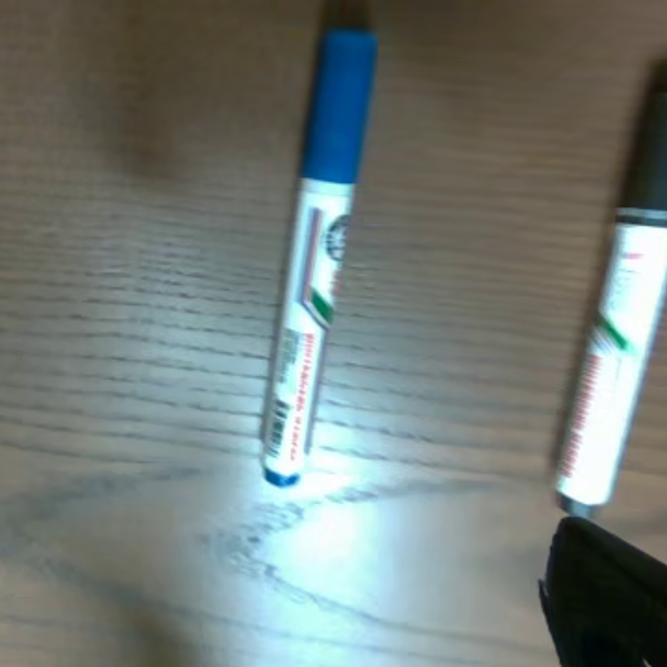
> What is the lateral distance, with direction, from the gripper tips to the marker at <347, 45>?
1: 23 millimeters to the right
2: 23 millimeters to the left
1
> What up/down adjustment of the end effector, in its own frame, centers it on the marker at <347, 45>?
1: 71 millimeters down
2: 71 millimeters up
2
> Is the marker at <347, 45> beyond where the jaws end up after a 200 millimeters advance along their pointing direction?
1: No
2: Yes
1
